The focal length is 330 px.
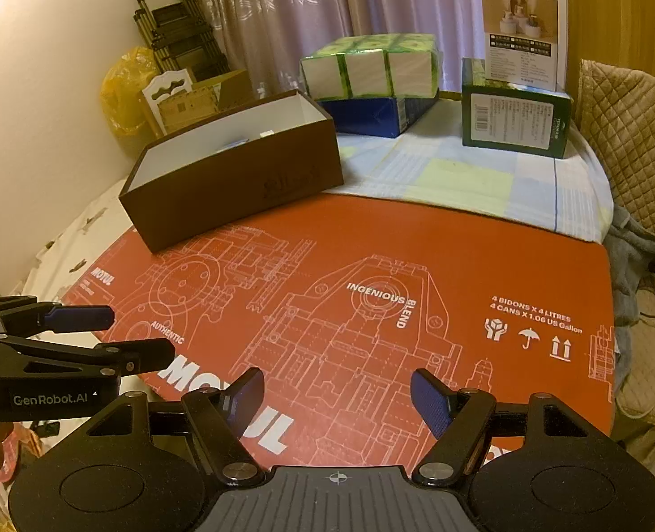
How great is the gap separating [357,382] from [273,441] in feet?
0.30

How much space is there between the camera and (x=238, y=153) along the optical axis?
0.45m

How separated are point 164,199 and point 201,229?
3.22 inches

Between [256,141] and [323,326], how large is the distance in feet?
0.91

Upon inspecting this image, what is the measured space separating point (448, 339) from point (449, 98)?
74.2cm

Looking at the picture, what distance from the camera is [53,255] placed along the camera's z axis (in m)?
1.24

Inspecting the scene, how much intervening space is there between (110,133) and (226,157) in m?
1.61

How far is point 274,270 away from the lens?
418mm

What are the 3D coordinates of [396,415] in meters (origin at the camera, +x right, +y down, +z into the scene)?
(0.058, 0.125, 0.258)

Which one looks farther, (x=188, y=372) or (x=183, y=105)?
(x=183, y=105)

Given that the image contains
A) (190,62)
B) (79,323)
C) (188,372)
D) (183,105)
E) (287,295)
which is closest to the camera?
(79,323)

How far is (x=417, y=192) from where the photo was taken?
47.9cm

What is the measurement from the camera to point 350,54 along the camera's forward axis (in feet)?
1.72

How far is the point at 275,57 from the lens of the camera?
171.1cm

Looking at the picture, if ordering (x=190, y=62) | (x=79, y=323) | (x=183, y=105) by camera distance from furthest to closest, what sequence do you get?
(x=190, y=62) → (x=183, y=105) → (x=79, y=323)

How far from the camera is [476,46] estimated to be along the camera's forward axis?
1.17 m

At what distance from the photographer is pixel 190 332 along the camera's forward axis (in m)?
0.37

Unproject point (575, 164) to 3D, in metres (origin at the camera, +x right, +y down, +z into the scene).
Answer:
(0.448, -0.197, 0.469)

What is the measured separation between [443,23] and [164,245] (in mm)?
1496

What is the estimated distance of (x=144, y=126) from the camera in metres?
1.48

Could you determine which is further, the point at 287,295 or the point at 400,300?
the point at 287,295

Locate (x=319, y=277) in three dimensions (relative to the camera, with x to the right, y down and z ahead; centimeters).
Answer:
(-0.9, 1.4, 39.4)

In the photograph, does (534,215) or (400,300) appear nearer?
(400,300)
